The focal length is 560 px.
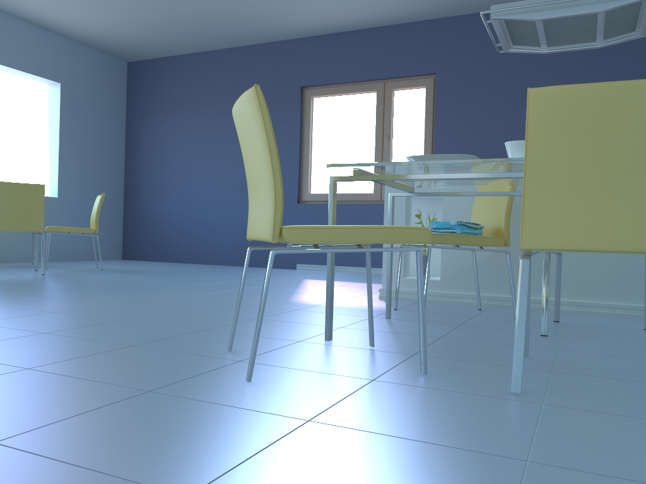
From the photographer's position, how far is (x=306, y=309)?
8.81 ft

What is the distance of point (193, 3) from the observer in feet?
17.1

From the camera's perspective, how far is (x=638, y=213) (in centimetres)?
121

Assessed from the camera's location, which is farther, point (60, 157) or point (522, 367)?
point (60, 157)

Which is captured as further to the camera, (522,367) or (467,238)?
(467,238)

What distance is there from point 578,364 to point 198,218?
546 centimetres

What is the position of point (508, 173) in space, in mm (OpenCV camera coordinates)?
(542, -200, 1631)

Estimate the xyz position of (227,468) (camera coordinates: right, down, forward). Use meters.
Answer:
(-0.14, 0.33, 0.82)

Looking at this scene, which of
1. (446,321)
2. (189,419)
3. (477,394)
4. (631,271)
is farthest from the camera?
(631,271)

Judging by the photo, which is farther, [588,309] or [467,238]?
[588,309]

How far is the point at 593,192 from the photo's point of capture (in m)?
1.24

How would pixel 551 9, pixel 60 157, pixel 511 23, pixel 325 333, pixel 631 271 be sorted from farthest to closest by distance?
pixel 60 157, pixel 511 23, pixel 551 9, pixel 631 271, pixel 325 333

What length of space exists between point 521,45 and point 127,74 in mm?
5217

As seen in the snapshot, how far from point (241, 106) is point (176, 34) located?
5184 mm

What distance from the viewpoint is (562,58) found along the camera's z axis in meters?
4.91

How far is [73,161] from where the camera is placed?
20.9 feet

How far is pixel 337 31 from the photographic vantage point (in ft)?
19.1

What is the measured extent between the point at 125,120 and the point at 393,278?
5097 mm

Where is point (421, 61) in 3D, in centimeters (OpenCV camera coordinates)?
(96, -176, 545)

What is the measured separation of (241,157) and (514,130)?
2934 mm

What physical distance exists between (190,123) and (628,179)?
19.7 ft

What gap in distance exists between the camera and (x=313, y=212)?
5.94 metres

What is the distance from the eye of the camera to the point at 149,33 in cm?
602
